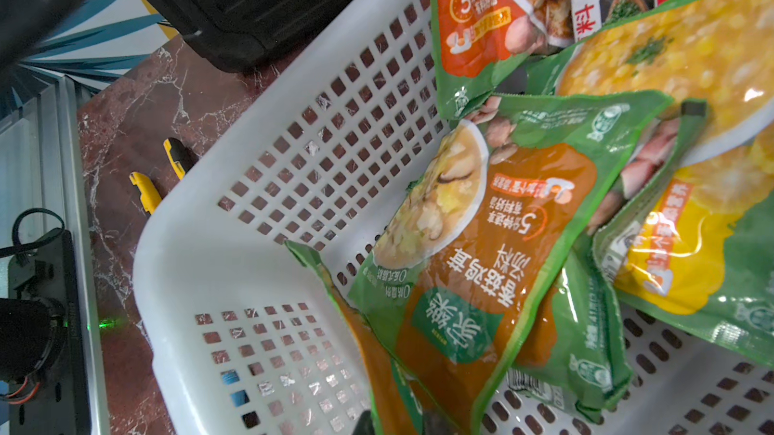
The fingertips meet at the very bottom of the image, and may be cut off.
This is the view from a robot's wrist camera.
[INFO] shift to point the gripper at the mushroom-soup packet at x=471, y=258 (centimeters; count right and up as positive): +3.3, +1.2
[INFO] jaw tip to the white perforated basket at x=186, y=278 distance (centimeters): 13.2
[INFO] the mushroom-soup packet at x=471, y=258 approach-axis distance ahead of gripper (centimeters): 7.3
